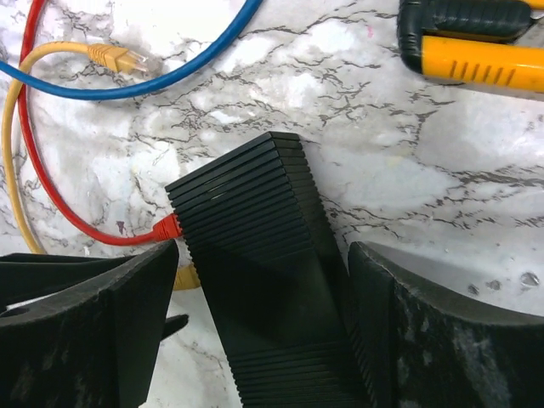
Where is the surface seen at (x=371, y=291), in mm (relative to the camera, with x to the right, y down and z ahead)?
(34, 29, 115)

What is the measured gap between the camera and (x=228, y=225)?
0.150m

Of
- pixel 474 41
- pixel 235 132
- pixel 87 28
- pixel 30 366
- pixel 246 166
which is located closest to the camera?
pixel 30 366

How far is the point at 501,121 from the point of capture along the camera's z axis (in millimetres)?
122

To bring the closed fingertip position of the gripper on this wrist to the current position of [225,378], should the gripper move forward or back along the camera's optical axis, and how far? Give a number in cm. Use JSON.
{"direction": "forward", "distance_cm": 4.9}

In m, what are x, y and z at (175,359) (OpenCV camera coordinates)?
(-0.065, 0.100, 0.216)

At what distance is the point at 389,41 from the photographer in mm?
136

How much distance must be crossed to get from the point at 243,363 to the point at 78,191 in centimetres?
17.8

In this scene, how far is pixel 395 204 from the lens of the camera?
0.143m

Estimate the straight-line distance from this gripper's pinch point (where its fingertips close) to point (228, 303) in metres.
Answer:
0.031

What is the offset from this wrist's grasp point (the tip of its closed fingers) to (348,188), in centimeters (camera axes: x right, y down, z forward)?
(3.9, -2.8, 0.2)

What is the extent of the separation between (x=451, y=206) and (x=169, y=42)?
17.1 centimetres

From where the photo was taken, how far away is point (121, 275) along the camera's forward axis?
103 mm

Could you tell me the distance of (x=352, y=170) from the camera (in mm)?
149

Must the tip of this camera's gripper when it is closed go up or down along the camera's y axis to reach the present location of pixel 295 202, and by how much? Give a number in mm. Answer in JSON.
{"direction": "up", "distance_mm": 21}

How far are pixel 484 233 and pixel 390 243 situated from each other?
0.118ft

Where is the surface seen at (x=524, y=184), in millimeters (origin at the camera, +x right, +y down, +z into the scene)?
(92, -8, 121)

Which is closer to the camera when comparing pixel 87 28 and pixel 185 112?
pixel 185 112

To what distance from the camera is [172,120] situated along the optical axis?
194 mm

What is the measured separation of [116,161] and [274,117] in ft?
0.397

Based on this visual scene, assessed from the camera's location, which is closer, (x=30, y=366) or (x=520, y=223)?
(x=30, y=366)

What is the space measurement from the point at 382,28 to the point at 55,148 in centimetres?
24.2

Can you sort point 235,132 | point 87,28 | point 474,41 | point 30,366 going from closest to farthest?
1. point 30,366
2. point 474,41
3. point 235,132
4. point 87,28

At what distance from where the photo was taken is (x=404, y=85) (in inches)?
5.34

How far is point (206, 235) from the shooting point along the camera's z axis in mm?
157

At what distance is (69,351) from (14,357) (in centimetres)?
1.6

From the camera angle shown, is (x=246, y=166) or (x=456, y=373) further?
(x=246, y=166)
